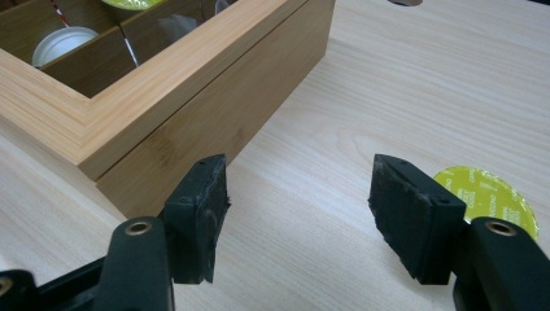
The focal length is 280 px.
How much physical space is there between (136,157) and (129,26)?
0.102 m

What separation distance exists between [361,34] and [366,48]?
28mm

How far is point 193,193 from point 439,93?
0.833 feet

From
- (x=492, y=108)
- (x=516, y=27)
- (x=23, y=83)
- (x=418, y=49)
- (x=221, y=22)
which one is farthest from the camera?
(x=516, y=27)

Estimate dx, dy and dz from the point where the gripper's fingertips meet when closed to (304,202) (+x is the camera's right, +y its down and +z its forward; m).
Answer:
(0.010, 0.025, 0.072)

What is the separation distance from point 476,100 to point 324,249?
0.199 m

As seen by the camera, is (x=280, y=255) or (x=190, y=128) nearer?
(x=190, y=128)

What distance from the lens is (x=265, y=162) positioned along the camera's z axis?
202 millimetres

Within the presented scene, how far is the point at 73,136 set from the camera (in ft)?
0.333

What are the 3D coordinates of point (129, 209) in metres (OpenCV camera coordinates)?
(-0.066, 0.025, 0.127)

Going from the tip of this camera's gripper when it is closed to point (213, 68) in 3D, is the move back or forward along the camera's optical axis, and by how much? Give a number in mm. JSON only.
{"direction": "forward", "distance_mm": 23}

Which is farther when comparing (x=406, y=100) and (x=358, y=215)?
(x=406, y=100)

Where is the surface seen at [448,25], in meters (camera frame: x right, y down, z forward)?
(0.202, -0.151, 0.325)

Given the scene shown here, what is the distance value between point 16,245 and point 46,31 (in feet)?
0.468

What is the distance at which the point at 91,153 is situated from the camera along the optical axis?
97 millimetres

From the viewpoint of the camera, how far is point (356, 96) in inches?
9.71

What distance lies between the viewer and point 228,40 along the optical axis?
14.1 centimetres

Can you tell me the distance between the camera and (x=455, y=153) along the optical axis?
211mm

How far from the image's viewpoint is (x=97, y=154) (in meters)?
0.100

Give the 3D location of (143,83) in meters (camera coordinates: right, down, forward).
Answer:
(-0.056, -0.031, 0.120)

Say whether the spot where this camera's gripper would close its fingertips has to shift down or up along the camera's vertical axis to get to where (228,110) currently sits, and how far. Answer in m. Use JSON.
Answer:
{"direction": "up", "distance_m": 0.033}

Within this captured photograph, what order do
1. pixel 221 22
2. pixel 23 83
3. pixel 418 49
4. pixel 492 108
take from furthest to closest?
pixel 418 49 > pixel 492 108 > pixel 221 22 > pixel 23 83

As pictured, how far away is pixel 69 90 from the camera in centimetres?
11.6

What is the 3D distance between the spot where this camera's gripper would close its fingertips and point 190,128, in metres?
0.062

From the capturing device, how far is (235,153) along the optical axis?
201 mm

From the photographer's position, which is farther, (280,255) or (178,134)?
(280,255)

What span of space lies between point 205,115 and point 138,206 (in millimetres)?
55
